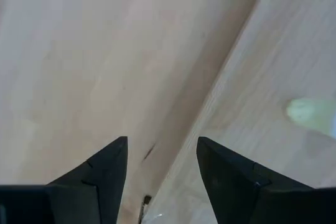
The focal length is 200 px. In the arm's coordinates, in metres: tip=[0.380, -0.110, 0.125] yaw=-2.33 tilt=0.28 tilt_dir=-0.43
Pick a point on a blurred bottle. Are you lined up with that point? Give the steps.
Blurred bottle: at (310, 115)
Where the gripper would land: (163, 120)
Gap right in the picture ~ 0.130 m
Gap up in the picture ~ 0.011 m
Picture right, in the arm's axes = (cos(yaw), sin(yaw)) = (cos(-2.33), sin(-2.33)) = (-0.688, -0.725)
Picture up, in the arm's axes = (-sin(yaw), cos(yaw)) = (0.725, -0.688)
Move = gap right * picture right + gap up * picture up = 0.130 * (-0.688, -0.725) + 0.011 * (0.725, -0.688) = (-0.081, -0.102) m
New position = tip + move = (0.380, -0.110) + (-0.081, -0.102) = (0.299, -0.212) m
Length of the move = sqrt((-0.081)**2 + (-0.102)**2) = 0.130 m
Lined up (within 0.02 m)? 0.130 >= 0.02, so no
